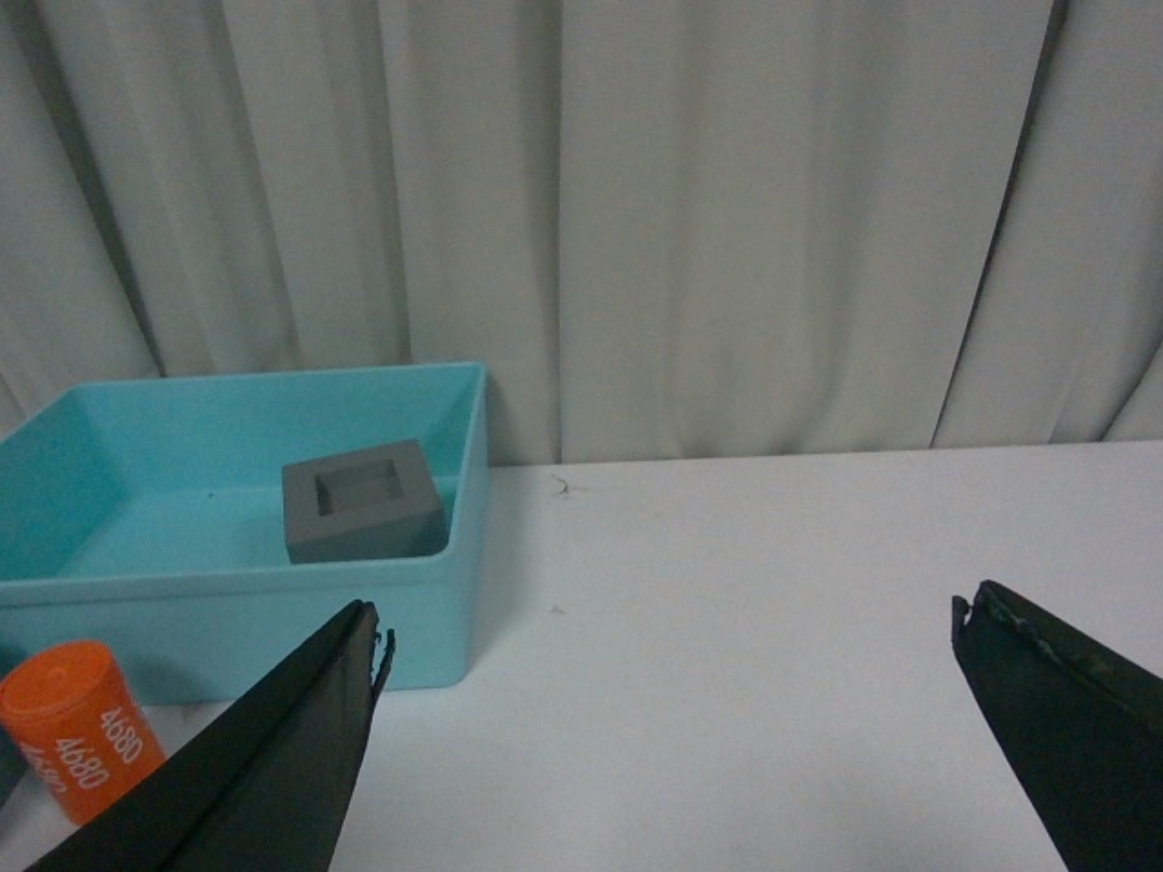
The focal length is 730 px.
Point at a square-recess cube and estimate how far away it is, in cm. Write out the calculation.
Location: (366, 504)
Edges: (284, 514), (437, 495)
Size in the image = √((437 - 284)² + (514 - 495)²) = 154 px
True size ≈ 9.0 cm
Depth = focal length × true size / size in the image = 730 × 9.0 / 154 = 42.7 cm
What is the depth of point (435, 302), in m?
0.529
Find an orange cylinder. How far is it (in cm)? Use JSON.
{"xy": [69, 716], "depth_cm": 31.2}
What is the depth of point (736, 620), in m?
0.460
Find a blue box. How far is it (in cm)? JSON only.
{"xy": [142, 485], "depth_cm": 58.7}
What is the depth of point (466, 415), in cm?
57.1
